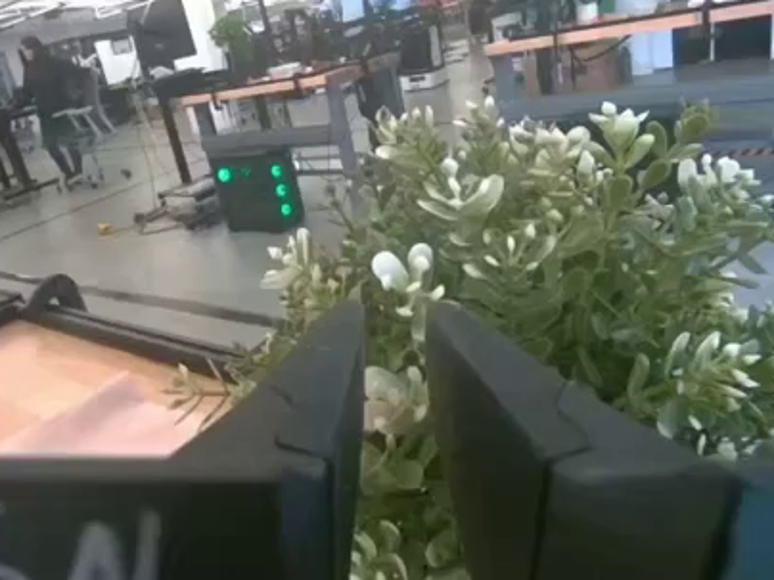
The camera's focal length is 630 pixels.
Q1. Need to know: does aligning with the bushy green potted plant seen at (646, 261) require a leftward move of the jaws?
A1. no

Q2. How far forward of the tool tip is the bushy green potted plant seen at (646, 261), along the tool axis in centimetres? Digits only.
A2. 4.9

